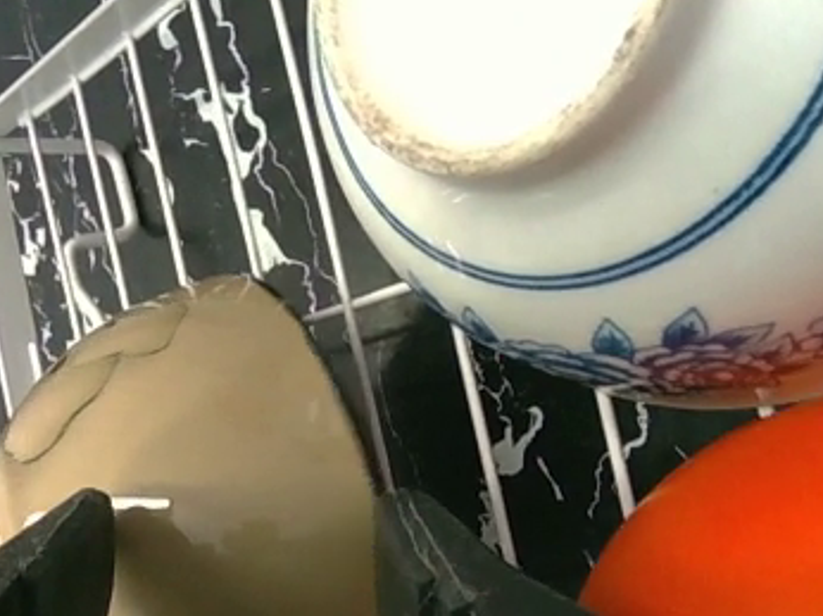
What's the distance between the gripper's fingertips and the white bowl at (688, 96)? That's about 8.8 cm.
